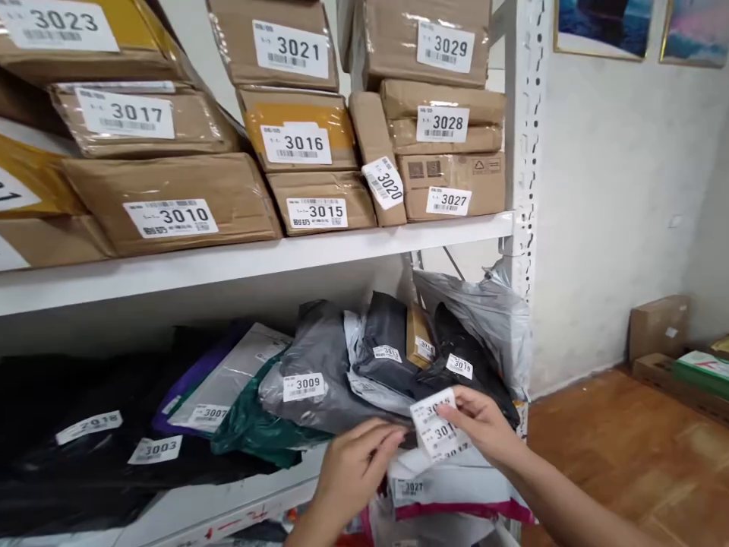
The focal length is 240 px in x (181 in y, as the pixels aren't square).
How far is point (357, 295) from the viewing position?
83.1 cm

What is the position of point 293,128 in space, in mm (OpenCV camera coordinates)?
(-65, -183, 241)

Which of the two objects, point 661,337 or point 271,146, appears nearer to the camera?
point 271,146

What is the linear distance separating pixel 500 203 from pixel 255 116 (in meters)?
0.30

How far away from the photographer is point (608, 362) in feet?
5.32

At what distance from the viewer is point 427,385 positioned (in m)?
0.42

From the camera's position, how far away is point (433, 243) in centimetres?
32.7

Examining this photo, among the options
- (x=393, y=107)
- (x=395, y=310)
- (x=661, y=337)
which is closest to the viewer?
(x=393, y=107)

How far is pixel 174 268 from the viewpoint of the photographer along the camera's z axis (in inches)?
11.17

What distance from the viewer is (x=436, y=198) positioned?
0.28 m

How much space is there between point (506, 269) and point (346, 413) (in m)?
0.41

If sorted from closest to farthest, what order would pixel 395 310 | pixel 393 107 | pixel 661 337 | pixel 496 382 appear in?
1. pixel 393 107
2. pixel 496 382
3. pixel 395 310
4. pixel 661 337

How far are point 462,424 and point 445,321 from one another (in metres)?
0.34

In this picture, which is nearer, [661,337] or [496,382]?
[496,382]

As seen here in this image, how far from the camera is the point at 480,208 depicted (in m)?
0.30

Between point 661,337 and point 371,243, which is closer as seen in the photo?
point 371,243

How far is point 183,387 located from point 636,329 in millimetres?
2572

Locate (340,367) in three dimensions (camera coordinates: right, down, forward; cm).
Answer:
(-3.9, 22.5, 44.5)

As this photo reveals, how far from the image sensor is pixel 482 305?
18.64 inches

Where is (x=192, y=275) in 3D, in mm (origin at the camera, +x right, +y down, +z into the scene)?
(-177, 3, 287)

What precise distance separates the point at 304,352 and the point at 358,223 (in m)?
0.32

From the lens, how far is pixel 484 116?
0.24 meters

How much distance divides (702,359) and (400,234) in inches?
95.20
